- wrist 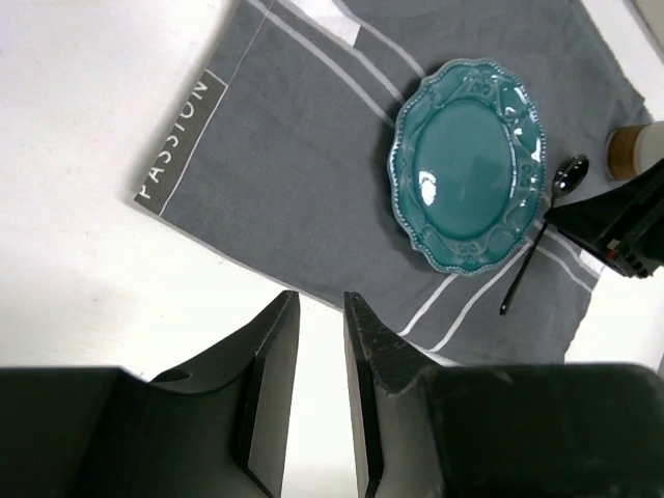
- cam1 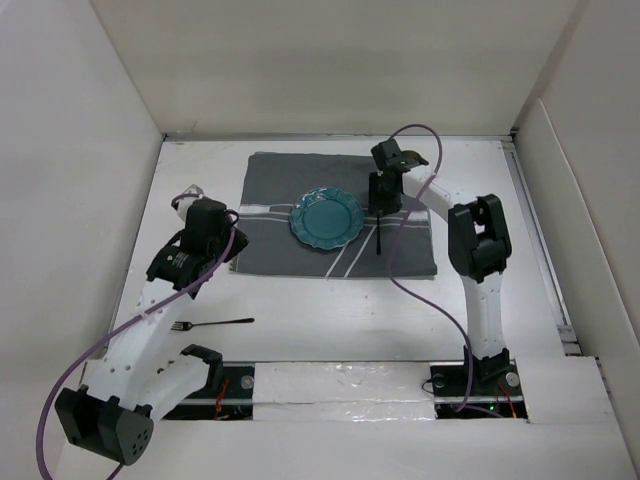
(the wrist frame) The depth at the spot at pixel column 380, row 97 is thirty-four centimetres.
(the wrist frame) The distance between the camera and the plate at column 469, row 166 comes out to forty centimetres.
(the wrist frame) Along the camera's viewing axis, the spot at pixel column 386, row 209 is thirty-seven centimetres out.
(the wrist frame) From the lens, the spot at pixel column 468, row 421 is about three centimetres away.
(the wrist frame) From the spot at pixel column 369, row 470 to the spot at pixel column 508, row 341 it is forty-five centimetres.
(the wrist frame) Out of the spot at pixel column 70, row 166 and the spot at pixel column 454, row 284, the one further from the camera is the spot at pixel column 454, row 284.
